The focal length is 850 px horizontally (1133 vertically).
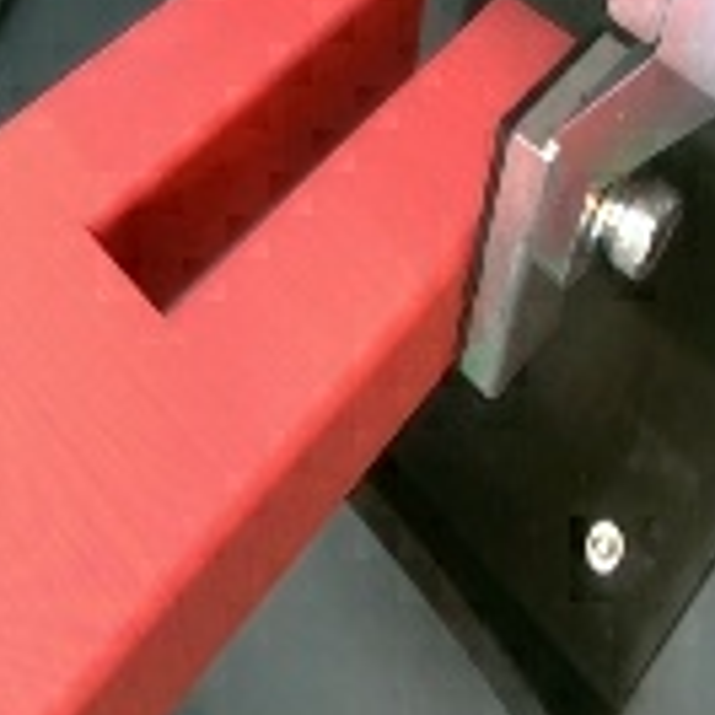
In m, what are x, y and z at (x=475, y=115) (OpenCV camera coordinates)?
(0.019, -0.030, 0.139)

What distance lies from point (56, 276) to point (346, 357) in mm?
42

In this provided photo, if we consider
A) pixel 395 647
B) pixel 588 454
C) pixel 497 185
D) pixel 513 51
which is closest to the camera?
pixel 497 185

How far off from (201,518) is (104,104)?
0.194ft

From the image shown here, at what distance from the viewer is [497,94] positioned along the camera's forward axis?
0.142 meters

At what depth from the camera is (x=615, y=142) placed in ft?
0.362

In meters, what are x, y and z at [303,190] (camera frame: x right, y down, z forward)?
(-0.008, -0.019, 0.129)

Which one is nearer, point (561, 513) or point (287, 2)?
point (287, 2)

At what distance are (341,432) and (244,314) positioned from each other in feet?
0.060

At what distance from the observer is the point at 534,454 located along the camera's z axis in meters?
0.249

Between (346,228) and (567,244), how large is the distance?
3.1 cm

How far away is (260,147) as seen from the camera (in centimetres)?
14.6

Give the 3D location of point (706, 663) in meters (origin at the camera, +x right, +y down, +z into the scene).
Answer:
(0.093, 0.061, 0.232)

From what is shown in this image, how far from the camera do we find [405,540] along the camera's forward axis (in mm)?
208

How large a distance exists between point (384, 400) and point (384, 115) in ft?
0.117

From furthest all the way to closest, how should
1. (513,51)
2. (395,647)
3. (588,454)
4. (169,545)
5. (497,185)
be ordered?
(395,647) → (588,454) → (513,51) → (497,185) → (169,545)

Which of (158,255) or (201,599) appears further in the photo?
(158,255)

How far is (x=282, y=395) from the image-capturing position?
0.111 metres

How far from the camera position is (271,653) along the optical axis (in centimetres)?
28.0

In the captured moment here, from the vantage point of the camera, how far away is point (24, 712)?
0.087 m

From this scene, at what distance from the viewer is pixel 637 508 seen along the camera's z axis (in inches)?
9.31

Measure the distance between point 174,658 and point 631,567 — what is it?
0.163 metres

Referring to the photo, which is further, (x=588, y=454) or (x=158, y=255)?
(x=588, y=454)
